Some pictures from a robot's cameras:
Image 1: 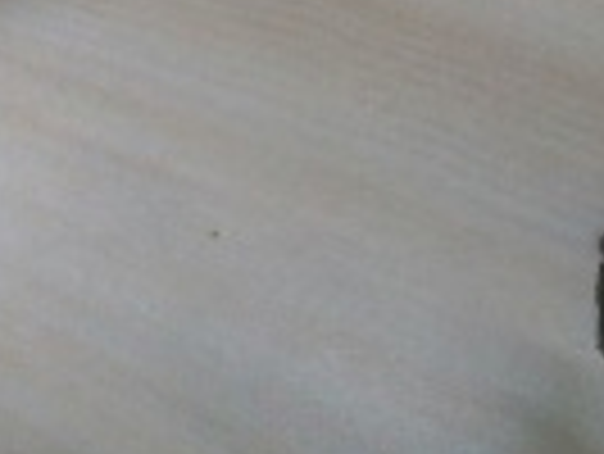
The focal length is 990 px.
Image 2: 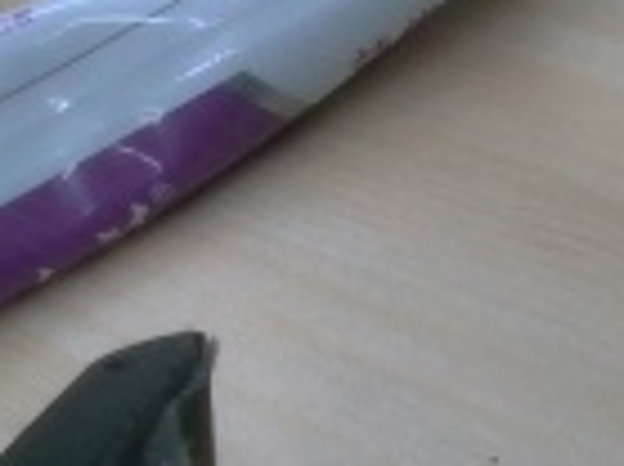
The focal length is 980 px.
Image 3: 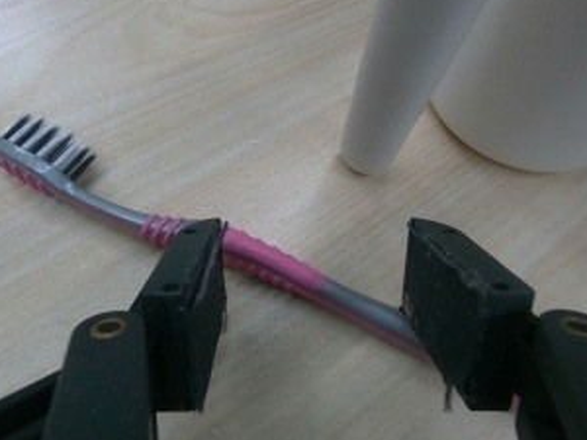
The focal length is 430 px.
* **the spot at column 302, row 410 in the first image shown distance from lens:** 12.7 centimetres.
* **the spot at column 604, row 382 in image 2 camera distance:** 13.1 centimetres.
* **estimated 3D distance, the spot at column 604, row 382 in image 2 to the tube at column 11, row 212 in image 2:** 8.9 centimetres.
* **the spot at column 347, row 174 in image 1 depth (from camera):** 14.1 centimetres.
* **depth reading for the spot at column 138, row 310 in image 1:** 13.3 centimetres.
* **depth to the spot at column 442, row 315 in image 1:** 13.2 centimetres.
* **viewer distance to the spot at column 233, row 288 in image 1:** 13.4 centimetres.
